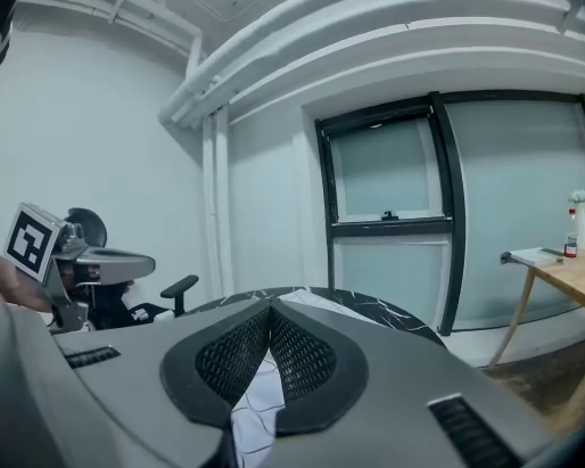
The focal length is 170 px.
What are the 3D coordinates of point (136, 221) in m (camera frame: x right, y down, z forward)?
(-1.140, -0.060, 0.963)

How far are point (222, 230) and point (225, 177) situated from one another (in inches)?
15.93

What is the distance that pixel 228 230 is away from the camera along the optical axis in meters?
1.23

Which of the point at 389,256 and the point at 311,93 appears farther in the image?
the point at 389,256

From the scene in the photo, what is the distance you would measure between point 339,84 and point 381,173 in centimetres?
66.3

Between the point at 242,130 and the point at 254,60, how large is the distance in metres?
0.59

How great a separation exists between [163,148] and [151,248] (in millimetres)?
846

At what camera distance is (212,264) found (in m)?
1.28

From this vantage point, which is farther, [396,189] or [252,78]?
[396,189]

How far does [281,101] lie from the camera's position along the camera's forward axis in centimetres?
102.9

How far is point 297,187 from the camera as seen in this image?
3.549ft

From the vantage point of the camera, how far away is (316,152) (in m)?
1.18

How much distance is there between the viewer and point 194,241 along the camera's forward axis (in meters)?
1.41

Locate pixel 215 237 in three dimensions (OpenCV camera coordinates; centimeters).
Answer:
(-58.8, 3.5, 124.3)

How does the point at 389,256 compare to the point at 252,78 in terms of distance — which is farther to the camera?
the point at 389,256

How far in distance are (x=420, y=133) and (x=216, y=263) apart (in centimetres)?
178.1

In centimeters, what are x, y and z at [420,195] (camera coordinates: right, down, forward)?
(88.5, -24.0, 103.6)

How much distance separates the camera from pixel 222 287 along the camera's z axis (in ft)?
4.23

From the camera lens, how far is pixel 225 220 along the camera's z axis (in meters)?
1.21

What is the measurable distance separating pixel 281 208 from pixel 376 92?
1.00 metres

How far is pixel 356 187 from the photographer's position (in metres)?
1.23
